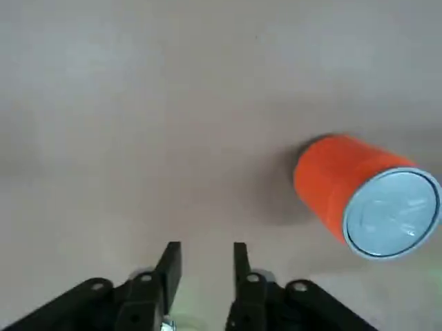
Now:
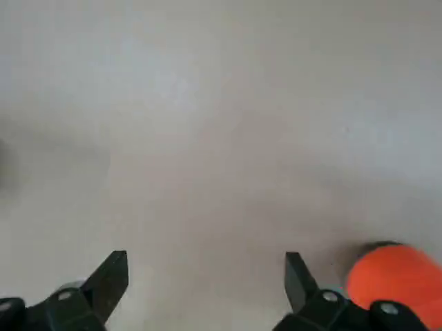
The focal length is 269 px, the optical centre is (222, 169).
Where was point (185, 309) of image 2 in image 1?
[144, 252]
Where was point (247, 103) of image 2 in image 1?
[136, 32]
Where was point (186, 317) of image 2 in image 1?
[148, 259]
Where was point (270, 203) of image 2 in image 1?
[191, 131]
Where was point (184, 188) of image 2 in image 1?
[103, 138]
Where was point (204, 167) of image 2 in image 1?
[115, 111]
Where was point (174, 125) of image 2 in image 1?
[68, 75]
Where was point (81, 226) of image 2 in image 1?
[14, 203]
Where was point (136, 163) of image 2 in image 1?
[44, 125]
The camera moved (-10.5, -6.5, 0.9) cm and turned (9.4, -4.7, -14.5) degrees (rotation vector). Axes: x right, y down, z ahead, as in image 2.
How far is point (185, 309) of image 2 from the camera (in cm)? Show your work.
Same point in image 1: (144, 252)
Lens distortion: small
Corrected for the turn = (144, 252) rotated by (-9.4, 4.7, 14.5) degrees = (139, 279)
Shift in x = 139 - 185 = -46 px
Pixels from centre = 139 - 222 = -83 px
Depth = (focal length * move right - pixels from centre * move ahead) / shift = (269 * (-10.5) - (-83) * 0.9) / (-46) = (-2824.5 - (-74.7)) / (-46) = -2749.8 / (-46) = 59.8 cm
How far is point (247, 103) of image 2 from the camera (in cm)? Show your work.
Same point in image 1: (136, 32)
Lens distortion: small
Corrected for the turn = (136, 32) rotated by (-9.4, 4.7, 14.5) degrees = (193, 72)
Shift in x = 193 - 247 = -54 px
Pixels from centre = 193 - 222 = -29 px
Depth = (focal length * move right - pixels from centre * move ahead) / shift = (269 * (-10.5) - (-29) * 0.9) / (-54) = (-2824.5 - (-26.1)) / (-54) = -2798.4 / (-54) = 51.8 cm
